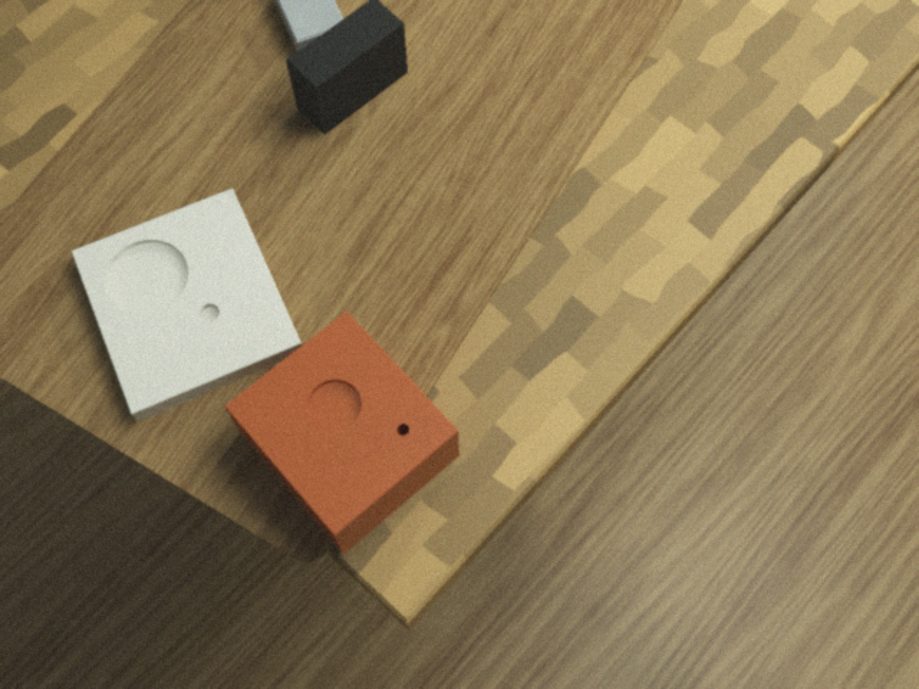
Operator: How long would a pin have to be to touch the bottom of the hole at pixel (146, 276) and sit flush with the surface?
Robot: Around 4 millimetres
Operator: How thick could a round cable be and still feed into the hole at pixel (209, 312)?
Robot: Around 12 millimetres
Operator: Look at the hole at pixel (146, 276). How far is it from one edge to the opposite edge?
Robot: Around 50 millimetres
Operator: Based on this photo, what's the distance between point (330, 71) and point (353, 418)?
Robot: Around 221 millimetres
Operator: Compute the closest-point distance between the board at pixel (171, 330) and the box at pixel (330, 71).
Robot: Around 71 millimetres
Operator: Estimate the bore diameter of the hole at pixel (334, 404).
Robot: Around 29 millimetres
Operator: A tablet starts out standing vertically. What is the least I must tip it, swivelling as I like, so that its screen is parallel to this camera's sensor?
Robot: Around 67 deg
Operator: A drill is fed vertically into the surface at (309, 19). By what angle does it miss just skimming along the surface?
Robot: Around 90 deg
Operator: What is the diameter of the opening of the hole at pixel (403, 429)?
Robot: Around 7 millimetres
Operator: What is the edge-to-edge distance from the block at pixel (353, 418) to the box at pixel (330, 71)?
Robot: Around 147 millimetres
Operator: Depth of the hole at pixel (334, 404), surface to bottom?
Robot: Around 4 millimetres
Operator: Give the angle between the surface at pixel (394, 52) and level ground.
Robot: Around 90 deg
